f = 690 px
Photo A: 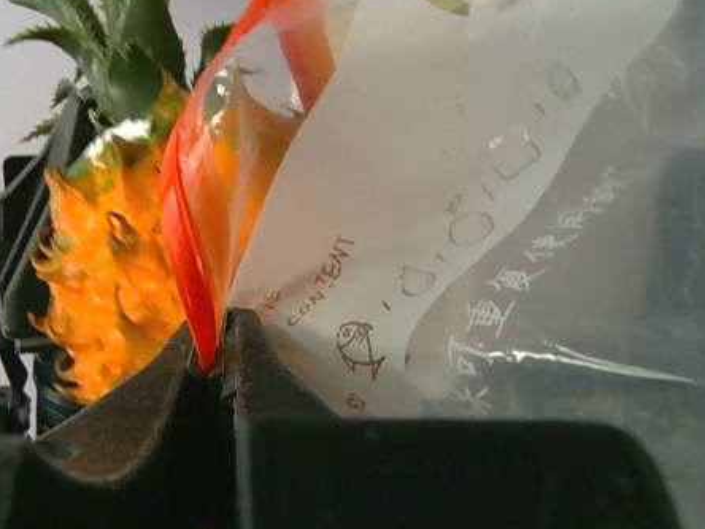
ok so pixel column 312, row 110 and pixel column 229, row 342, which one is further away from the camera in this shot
I'd go with pixel column 312, row 110.

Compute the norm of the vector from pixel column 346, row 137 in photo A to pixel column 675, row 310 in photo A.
Straight line: 208 mm.

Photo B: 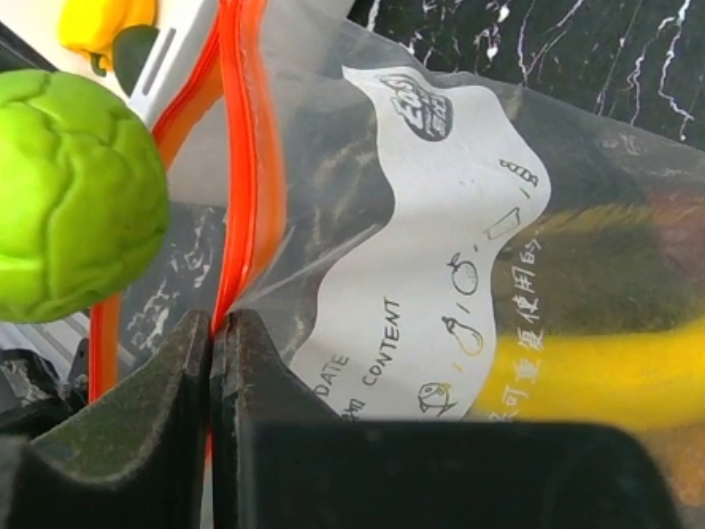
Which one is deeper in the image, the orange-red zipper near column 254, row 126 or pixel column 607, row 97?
The farther one is pixel column 607, row 97.

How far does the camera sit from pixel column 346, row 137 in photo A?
It's about 161 mm away.

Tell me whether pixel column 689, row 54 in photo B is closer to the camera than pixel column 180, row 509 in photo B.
no

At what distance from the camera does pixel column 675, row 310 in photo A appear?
That's 311 mm.

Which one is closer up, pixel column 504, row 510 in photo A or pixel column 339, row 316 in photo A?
Pixel column 504, row 510 in photo A is closer.

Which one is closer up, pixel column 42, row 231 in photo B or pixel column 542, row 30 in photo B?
The closer one is pixel column 42, row 231 in photo B.

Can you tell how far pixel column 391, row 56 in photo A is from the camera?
About 172 mm from the camera.

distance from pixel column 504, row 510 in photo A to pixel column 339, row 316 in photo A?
Close to 119 mm.

